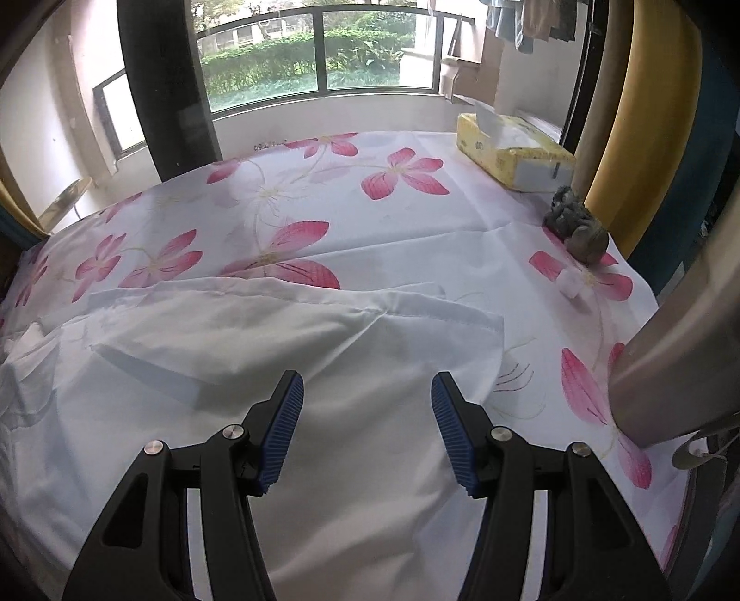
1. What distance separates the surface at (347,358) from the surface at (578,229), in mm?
Approx. 196 millimetres.
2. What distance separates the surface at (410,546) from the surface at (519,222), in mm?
Approx. 230 millimetres.
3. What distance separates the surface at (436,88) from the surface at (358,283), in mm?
Approx. 1894 millimetres.
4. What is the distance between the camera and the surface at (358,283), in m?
Approx. 0.175 metres.
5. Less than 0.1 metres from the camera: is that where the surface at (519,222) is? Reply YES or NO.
NO.
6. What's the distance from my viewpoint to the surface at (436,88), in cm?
Approx. 139.7 centimetres.
